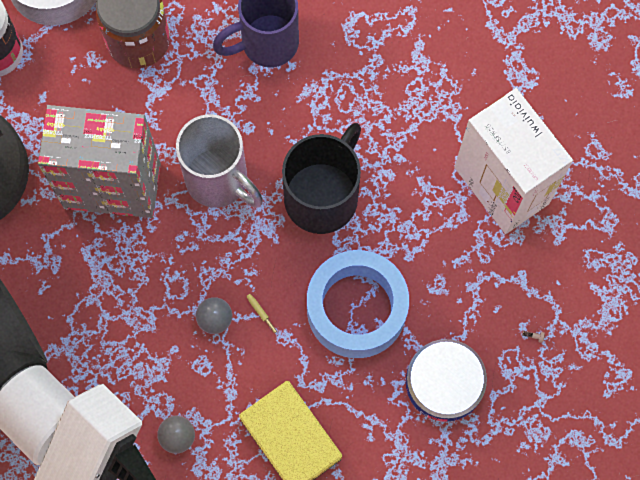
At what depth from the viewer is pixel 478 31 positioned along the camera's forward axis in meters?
1.71

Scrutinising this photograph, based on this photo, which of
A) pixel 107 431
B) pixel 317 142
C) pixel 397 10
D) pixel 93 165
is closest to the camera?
pixel 107 431

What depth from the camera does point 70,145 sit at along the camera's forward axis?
1.50 meters

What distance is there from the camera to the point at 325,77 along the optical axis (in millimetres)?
1696

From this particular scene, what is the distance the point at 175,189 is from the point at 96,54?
0.615 feet

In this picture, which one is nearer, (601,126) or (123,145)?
(123,145)

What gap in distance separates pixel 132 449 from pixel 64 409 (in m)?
0.07

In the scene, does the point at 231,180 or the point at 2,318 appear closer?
the point at 2,318

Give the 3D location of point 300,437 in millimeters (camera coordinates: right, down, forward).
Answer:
(-21, 209, 1564)

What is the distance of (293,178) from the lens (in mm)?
1660

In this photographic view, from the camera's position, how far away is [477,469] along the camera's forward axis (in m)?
1.58

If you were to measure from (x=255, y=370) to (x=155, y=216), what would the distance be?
0.681ft

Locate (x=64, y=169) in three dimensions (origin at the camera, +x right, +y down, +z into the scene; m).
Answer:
(-0.259, -0.072, 1.503)

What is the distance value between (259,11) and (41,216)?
1.113 feet

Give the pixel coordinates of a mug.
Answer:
(322, 181)

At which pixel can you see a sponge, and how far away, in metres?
(290, 435), 1.564 metres

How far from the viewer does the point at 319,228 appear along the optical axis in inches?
64.00

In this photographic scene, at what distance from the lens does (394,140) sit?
167.7cm

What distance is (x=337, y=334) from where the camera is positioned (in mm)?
1570
